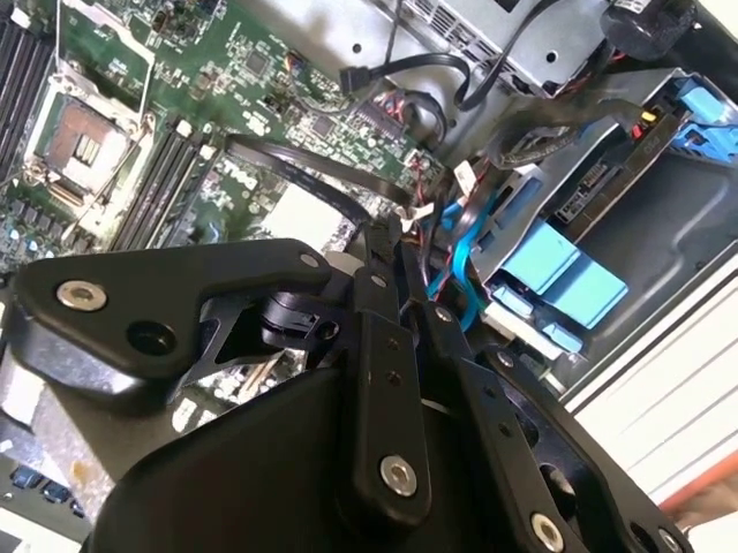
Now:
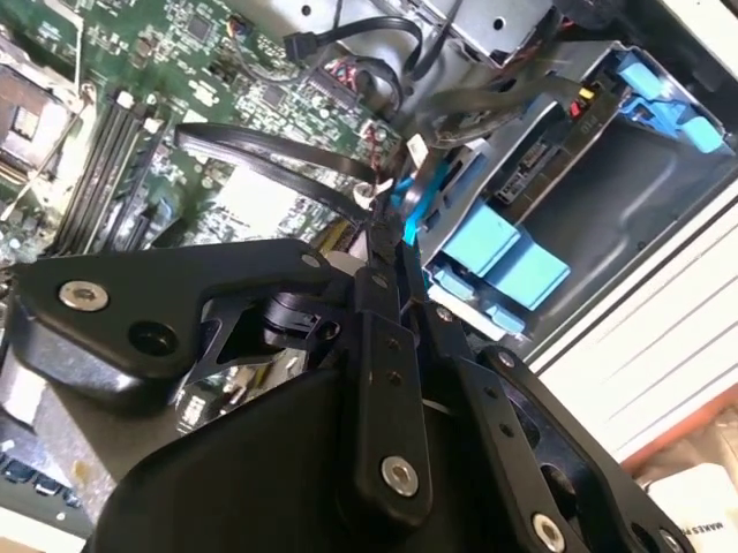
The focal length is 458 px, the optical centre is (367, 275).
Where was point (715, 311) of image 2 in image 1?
out of view
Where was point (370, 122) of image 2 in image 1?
[415, 152]
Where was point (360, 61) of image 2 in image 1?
[408, 94]
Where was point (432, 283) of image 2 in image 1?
[491, 301]
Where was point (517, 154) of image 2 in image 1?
[575, 176]
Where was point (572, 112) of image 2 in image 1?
[634, 134]
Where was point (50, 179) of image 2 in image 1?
[103, 203]
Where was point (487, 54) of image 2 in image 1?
[539, 85]
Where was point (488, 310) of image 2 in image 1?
[545, 328]
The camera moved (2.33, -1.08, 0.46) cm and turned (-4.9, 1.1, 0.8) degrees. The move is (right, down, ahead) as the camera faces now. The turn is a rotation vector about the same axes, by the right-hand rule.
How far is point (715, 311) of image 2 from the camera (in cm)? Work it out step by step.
Same point in image 1: out of view, so can't triangulate
Estimated depth ≈ 38.0 cm
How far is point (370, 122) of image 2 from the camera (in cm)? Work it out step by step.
Same point in image 1: (415, 152)
Lens distortion: small
Corrected for the turn = (415, 152) rotated by (4.9, -1.1, -0.8) degrees = (405, 109)
Disparity in x = 405 − 370 = 35 px
Pixels from centre = 405 − 367 = 38 px
Depth = (focal length × move right − pixels from centre × move ahead) / disparity = (458 × 2.33 − 38 × 0.46) / 35 = (1067.14 − 17.48) / 35 = 1049.66 / 35 = 30.0 cm
